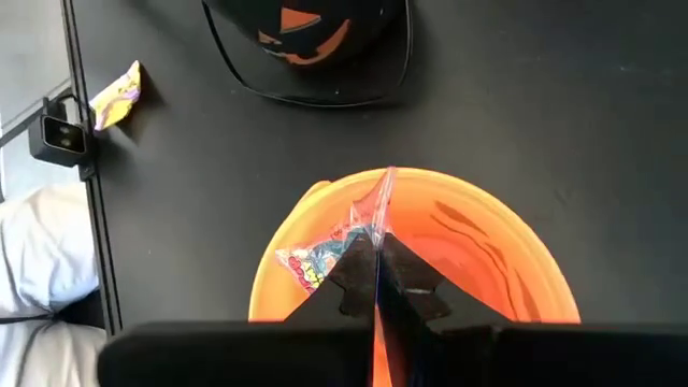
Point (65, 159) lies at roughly 15.7 in from the camera.
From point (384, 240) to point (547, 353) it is 2.4 in.
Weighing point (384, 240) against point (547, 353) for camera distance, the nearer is point (547, 353).
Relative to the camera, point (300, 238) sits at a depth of 7.2 in.
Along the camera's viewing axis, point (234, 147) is 13.8 in out.
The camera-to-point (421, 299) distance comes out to 2.6 in.
